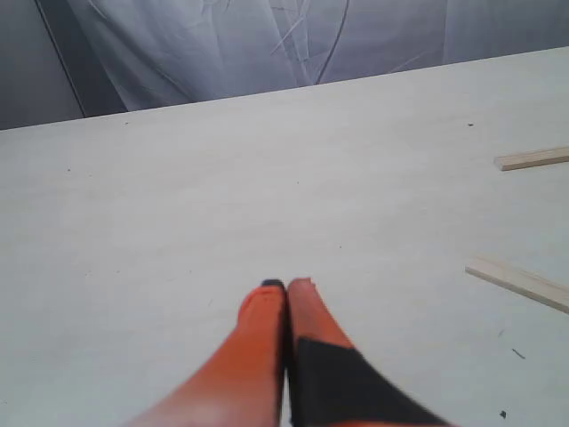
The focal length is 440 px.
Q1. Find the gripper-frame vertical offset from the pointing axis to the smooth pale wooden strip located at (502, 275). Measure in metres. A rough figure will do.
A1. down: 0.10

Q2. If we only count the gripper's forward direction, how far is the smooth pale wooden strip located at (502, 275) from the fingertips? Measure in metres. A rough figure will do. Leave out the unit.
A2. 0.19

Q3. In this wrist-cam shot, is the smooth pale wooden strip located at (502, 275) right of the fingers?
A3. yep

